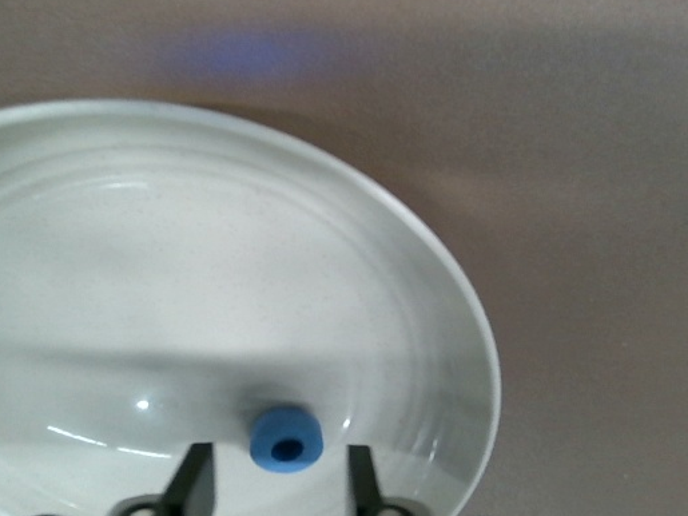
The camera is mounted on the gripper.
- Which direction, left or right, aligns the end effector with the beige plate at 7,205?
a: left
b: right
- a
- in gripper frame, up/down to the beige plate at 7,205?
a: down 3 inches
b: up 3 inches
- b
